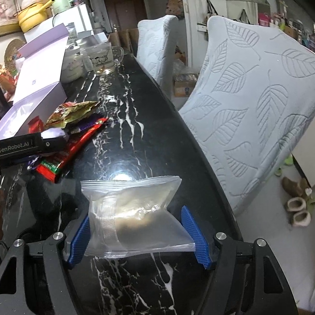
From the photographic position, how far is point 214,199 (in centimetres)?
14.6

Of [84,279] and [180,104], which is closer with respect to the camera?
[84,279]

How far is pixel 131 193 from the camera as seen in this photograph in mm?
121

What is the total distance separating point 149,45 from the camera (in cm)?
62.1

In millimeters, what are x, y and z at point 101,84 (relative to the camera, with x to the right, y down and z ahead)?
(-153, -212, 367)

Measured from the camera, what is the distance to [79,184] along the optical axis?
0.17 metres

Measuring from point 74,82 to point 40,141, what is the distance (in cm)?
44.6

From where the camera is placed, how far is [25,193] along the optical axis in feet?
0.52

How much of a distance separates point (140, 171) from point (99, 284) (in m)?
0.13

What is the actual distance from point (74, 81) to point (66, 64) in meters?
0.08

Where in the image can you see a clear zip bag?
(140, 217)

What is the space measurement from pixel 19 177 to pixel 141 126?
0.778ft

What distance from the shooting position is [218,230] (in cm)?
12.5

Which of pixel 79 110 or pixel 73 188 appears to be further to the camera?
pixel 79 110

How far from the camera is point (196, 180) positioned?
16.1cm

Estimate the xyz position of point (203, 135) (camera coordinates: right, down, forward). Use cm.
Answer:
(14.8, -7.1, 46.1)

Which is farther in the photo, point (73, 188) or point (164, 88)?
point (164, 88)

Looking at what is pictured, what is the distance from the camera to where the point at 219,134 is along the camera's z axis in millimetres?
405
